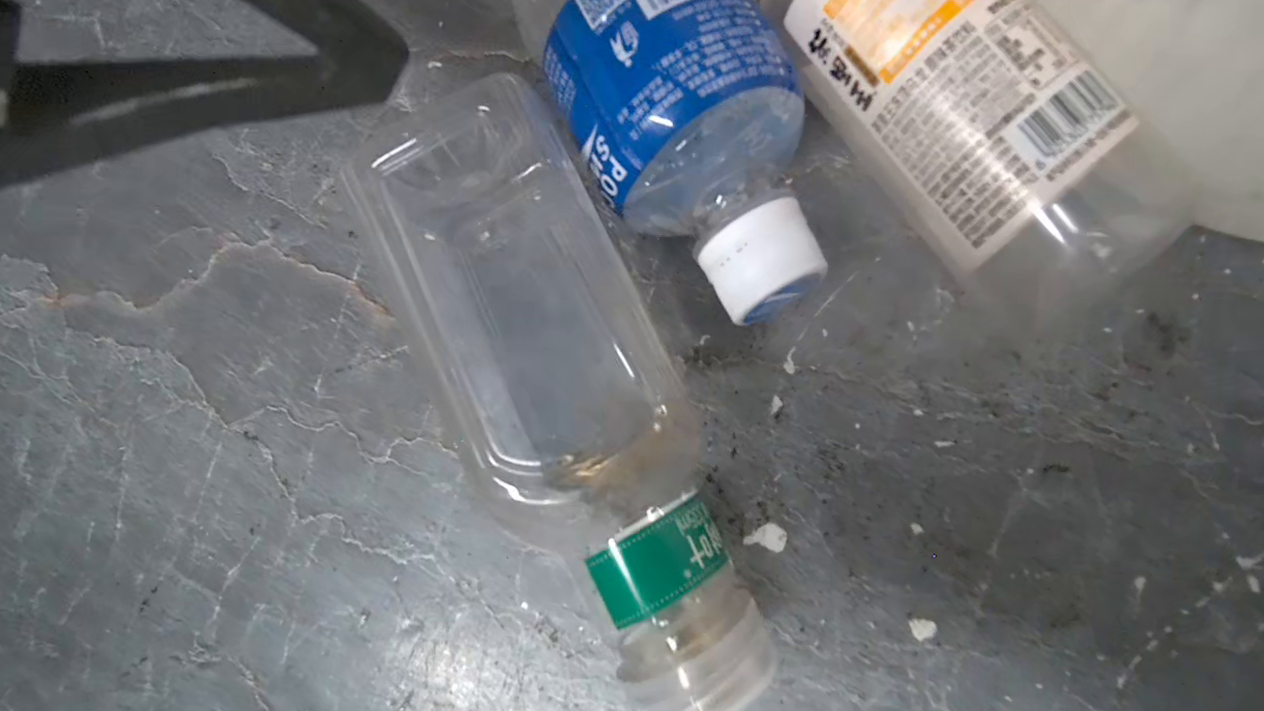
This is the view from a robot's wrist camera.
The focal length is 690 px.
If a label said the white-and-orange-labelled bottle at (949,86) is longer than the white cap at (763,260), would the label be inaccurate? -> no
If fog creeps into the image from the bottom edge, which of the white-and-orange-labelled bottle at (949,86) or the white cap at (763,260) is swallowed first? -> the white cap
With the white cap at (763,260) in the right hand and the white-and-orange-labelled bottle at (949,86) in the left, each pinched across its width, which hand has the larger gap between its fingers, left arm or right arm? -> left arm
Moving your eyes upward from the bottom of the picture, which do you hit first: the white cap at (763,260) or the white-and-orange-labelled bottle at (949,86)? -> the white cap
